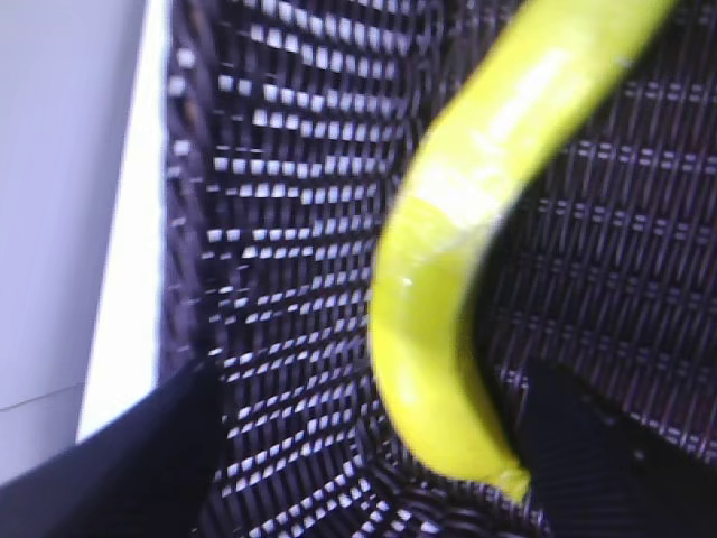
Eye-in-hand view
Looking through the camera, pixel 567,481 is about 96 mm away.
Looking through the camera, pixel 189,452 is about 102 mm away.
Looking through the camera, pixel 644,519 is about 70 mm away.
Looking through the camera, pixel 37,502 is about 68 mm away.
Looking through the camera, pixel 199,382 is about 106 mm away.
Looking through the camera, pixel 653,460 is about 78 mm away.
